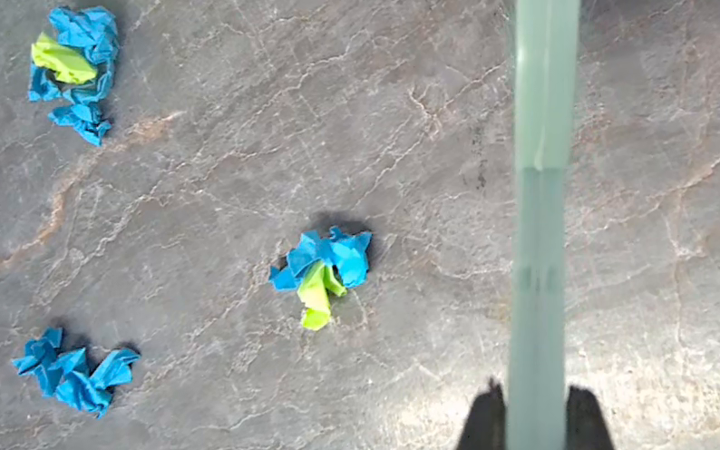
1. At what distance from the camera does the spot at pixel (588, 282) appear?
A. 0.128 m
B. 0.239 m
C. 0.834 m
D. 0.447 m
B
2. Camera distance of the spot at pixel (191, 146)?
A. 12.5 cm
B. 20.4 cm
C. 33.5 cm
C
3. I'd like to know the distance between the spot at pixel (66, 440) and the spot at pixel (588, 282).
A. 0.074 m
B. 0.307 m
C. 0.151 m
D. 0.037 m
B
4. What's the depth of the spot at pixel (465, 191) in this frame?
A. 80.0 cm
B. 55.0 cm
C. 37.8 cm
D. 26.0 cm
D
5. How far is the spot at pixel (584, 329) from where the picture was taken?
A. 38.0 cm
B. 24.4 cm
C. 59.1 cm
B
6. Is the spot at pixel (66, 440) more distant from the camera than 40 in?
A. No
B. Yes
A
